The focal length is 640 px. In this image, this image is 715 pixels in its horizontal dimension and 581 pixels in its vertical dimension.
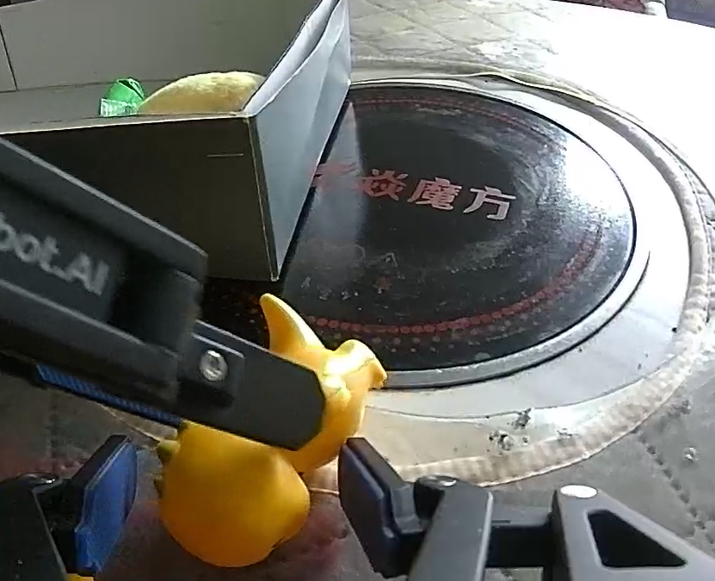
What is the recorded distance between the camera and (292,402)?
5.26 inches

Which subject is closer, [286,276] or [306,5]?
[286,276]

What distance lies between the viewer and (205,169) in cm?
20.9

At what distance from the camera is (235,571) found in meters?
0.154

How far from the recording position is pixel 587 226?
268mm

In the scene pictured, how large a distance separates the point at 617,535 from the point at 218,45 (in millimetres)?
361

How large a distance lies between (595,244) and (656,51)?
0.267 metres

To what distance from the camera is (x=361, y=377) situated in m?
0.166

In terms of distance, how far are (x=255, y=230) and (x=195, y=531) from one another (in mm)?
117

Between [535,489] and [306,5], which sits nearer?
[535,489]

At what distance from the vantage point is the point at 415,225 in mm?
272

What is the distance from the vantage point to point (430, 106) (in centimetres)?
36.0

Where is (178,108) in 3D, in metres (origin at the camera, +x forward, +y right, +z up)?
(0.231, -0.067, 0.070)

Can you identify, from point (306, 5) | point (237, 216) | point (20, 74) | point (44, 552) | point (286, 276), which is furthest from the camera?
point (20, 74)

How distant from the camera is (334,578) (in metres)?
0.153

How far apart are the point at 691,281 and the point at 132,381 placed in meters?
0.229

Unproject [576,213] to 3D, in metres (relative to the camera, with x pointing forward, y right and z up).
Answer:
(0.275, 0.099, 0.034)

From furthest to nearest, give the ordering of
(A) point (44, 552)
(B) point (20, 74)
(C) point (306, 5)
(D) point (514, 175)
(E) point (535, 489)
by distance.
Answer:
1. (B) point (20, 74)
2. (C) point (306, 5)
3. (D) point (514, 175)
4. (E) point (535, 489)
5. (A) point (44, 552)

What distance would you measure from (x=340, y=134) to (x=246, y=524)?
24.2cm

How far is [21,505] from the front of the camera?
0.076 metres

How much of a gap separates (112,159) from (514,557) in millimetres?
183

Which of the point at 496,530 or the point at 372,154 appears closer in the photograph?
the point at 496,530

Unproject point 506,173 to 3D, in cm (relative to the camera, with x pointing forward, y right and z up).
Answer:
(30.2, 7.3, 5.6)
